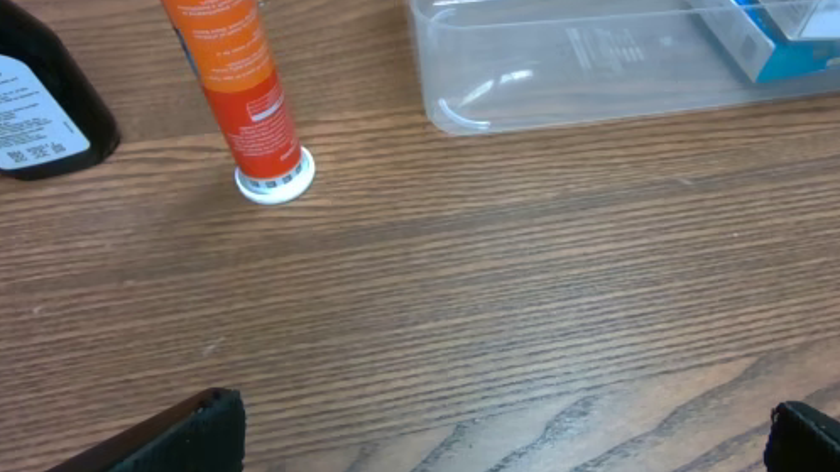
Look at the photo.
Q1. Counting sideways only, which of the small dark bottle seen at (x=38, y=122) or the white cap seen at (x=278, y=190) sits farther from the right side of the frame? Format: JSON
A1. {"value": "the small dark bottle"}

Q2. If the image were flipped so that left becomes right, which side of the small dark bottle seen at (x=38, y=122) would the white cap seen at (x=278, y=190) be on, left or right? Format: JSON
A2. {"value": "left"}

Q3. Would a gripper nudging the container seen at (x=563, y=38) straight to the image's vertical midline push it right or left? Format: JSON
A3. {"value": "left"}

